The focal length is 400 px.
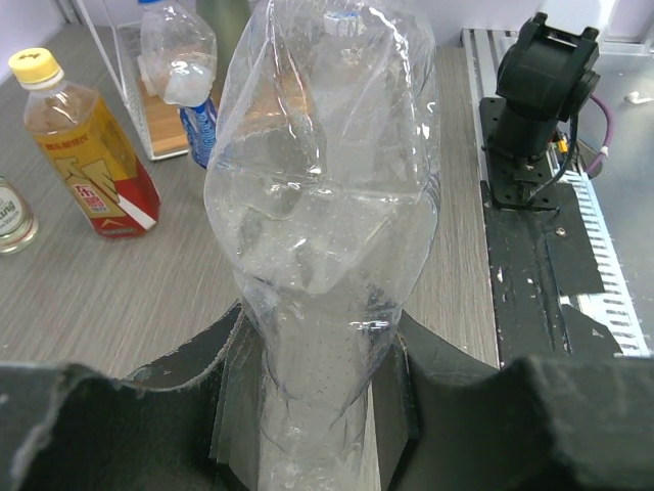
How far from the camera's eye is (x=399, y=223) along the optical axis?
8.0cm

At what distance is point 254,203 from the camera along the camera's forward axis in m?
0.086

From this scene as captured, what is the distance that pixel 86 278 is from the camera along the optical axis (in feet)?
1.304

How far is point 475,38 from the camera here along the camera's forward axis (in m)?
0.669

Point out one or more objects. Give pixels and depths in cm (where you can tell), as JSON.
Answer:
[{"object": "blue-labelled bottle", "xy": [185, 72], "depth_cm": 33.1}, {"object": "crumpled clear bottle", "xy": [327, 205]}, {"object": "amber bottle", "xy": [87, 153], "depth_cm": 33.5}]

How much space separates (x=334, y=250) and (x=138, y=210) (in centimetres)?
37.9

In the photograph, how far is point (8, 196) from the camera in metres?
0.384

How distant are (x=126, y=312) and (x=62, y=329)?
57mm

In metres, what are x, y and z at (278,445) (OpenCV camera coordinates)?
(-0.013, 0.053, 0.106)

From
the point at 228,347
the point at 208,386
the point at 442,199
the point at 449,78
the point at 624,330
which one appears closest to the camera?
the point at 208,386

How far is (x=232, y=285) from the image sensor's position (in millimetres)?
390

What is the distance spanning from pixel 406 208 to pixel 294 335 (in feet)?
0.119

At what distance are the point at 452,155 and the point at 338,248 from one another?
0.459 meters

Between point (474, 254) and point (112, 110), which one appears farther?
point (112, 110)

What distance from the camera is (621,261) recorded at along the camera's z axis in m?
0.401

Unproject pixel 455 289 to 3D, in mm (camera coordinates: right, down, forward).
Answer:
(122, 41, 386)

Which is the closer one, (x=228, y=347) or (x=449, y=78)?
(x=228, y=347)

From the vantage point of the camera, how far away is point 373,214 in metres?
0.079
